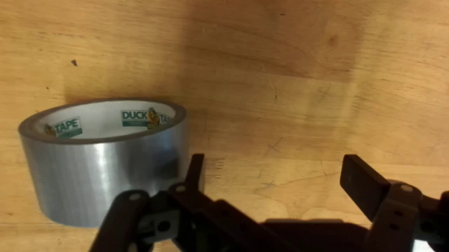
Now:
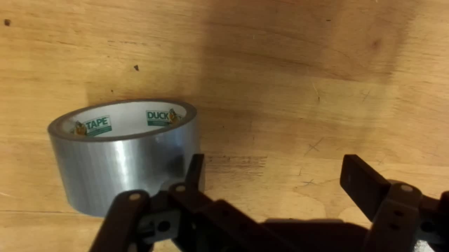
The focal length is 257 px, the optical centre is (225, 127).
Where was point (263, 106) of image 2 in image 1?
[218, 104]
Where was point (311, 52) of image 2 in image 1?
[266, 47]
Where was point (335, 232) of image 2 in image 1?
on the gripper
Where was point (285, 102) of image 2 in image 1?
[241, 101]
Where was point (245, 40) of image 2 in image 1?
[194, 34]
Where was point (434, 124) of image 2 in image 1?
[394, 122]
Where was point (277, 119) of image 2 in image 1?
[233, 118]
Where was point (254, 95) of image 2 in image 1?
[208, 92]
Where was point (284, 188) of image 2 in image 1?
[244, 190]
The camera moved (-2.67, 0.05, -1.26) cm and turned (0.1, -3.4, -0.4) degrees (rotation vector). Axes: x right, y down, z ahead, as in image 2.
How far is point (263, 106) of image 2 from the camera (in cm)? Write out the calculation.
In image 1: (218, 104)
Lens distortion: small
With the camera's turn undone = (218, 104) rotated by (-0.1, 3.4, 0.4) degrees = (233, 104)
Shift in x = 233 - 263 = -30 px
Pixels from centre = 233 - 225 = 8 px
Depth = (focal length × move right - pixels from centre × move ahead) / shift = (257 × (-2.67) - 8 × (-1.26)) / (-30) = (-686.19 - (-10.08)) / (-30) = -676.11 / (-30) = 22.5 cm
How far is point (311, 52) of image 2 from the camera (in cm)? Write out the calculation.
In image 1: (266, 47)
Lens distortion: small
With the camera's turn undone = (266, 47) rotated by (-0.1, 3.4, 0.4) degrees = (282, 47)
Shift in x = 282 - 311 = -29 px
Pixels from centre = 282 - 225 = 57 px
Depth = (focal length × move right - pixels from centre × move ahead) / shift = (257 × (-2.67) - 57 × (-1.26)) / (-29) = (-686.19 - (-71.82)) / (-29) = -614.37 / (-29) = 21.2 cm
